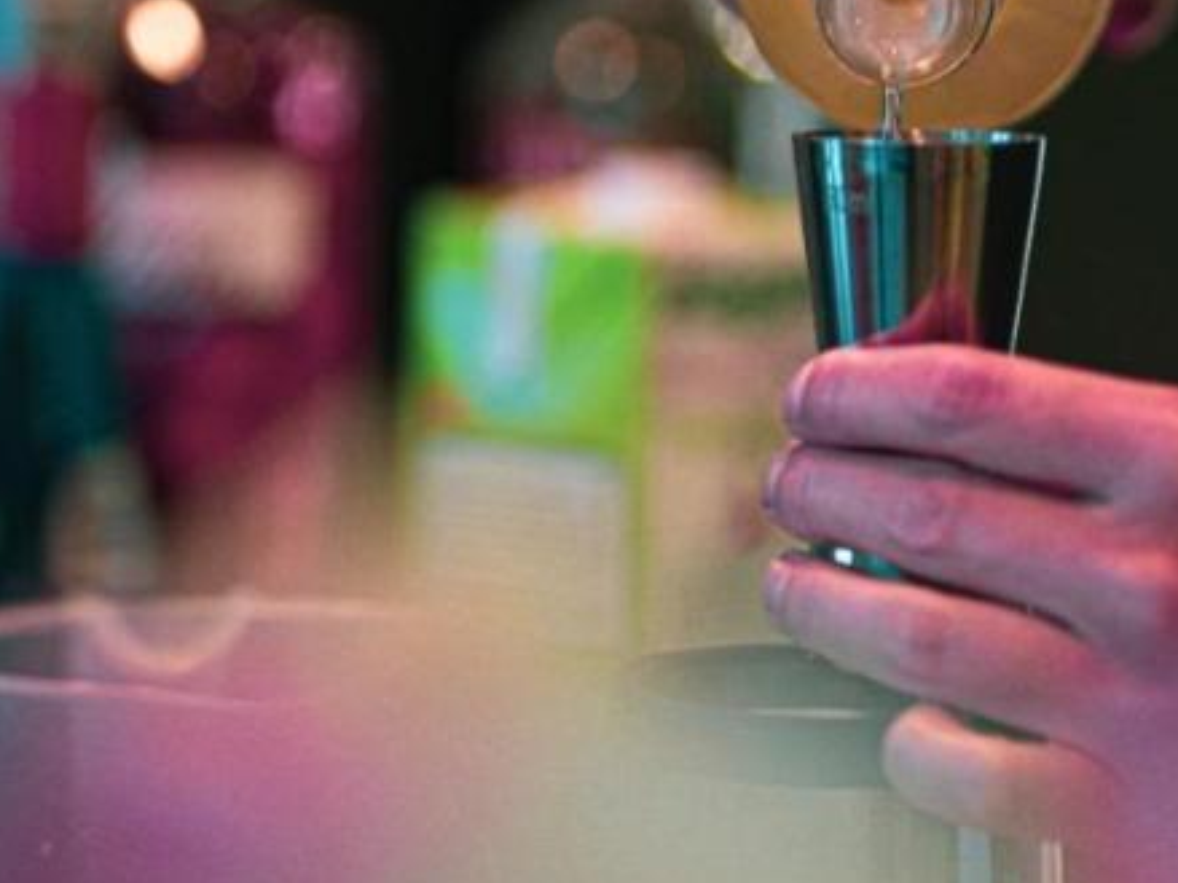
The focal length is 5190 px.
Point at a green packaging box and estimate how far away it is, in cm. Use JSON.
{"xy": [602, 406], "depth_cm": 140.7}
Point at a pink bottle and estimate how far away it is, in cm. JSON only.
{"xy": [229, 178], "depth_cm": 156.5}
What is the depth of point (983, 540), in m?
1.006
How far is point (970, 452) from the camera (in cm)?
100.3
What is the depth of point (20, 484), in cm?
143.5
